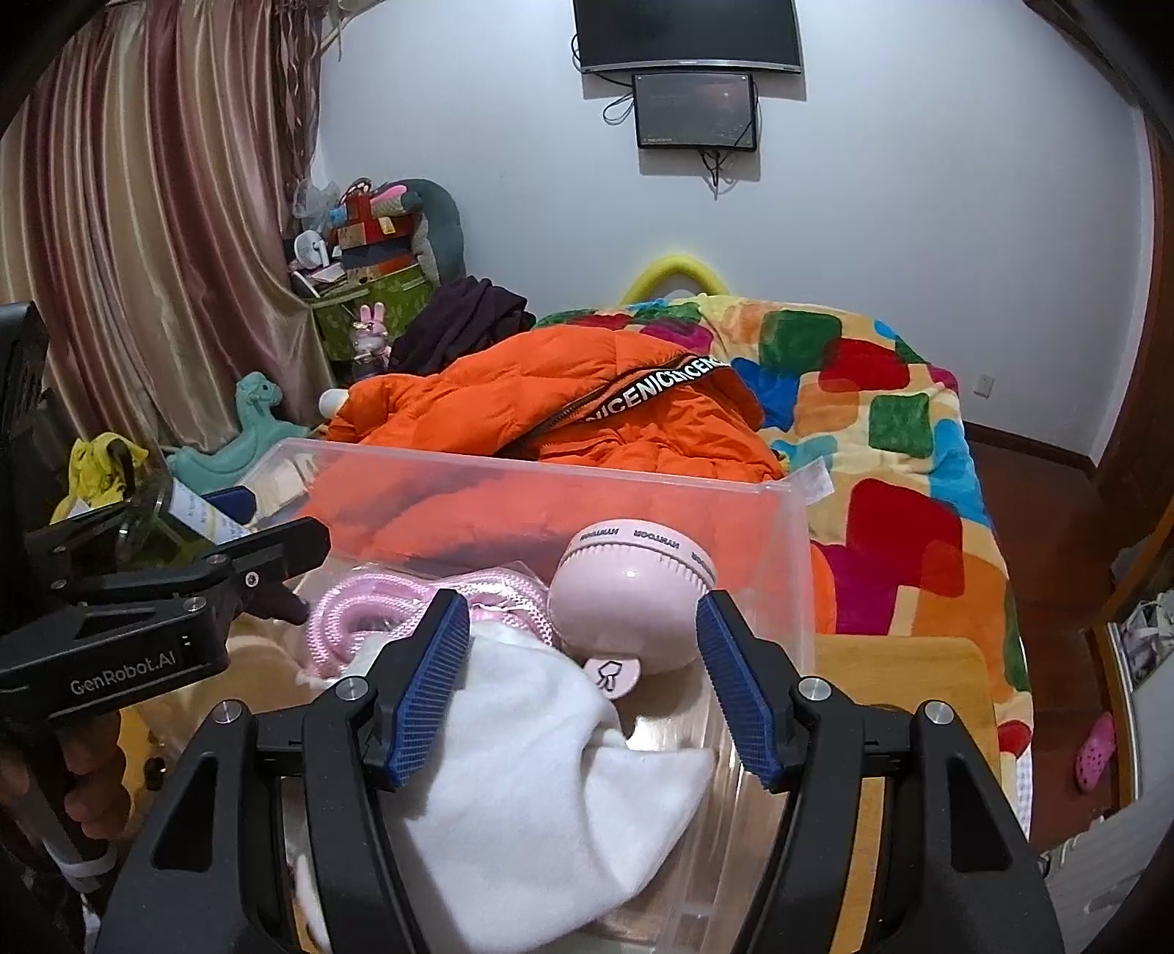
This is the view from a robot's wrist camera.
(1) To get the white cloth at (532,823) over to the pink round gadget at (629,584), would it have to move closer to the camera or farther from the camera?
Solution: Farther.
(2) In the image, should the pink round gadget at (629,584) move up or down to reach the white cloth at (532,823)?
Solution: Down.
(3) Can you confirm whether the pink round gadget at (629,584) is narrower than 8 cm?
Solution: Yes.
